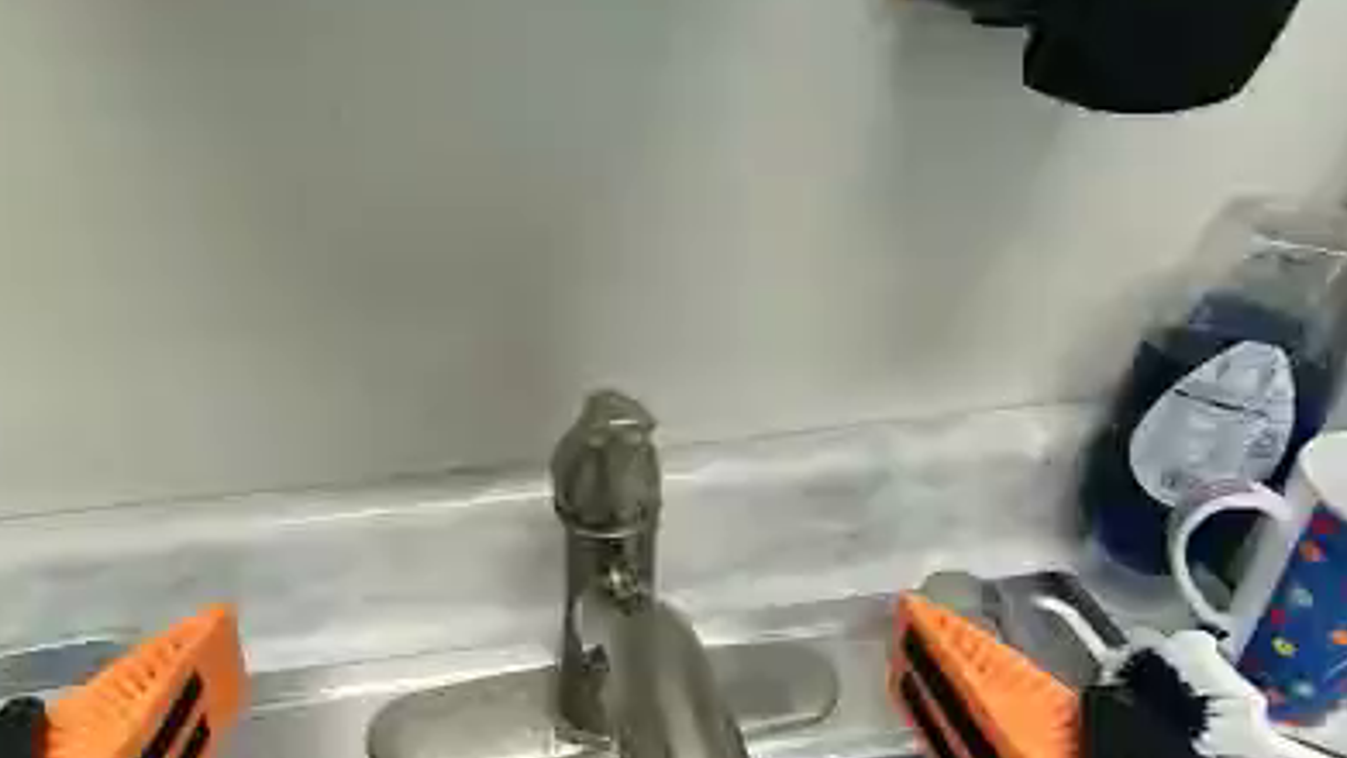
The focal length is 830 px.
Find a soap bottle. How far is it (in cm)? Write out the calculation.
Pixel: (1259, 335)
Opposite edges: (1130, 568), (1327, 208)
Span in the image = √((1327 − 1130)² + (568 − 208)²) = 410 px
Physical span ≈ 21.9 cm
Depth = focal length × physical span / span in the image = 830 × 21.9 / 410 = 44.3 cm
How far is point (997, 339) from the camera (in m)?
0.48
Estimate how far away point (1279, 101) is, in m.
0.41
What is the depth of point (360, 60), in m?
0.34
